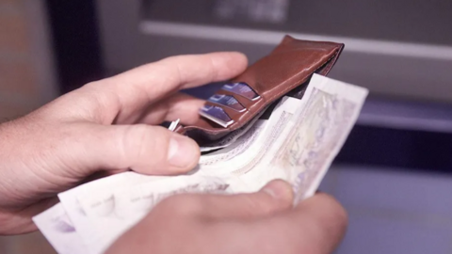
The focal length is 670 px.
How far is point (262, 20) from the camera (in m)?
0.539
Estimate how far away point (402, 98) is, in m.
0.531
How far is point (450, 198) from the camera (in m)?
0.572
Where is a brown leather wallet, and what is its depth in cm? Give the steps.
Position in the image: (269, 85)
Edges: (192, 137), (341, 43)
Size in the image = √((341 - 192)² + (137 - 43)²) = 176 px
Real size ≈ 10.5 cm
Depth = focal length · real size / size in the image = 670 · 10.5 / 176 = 40.0 cm
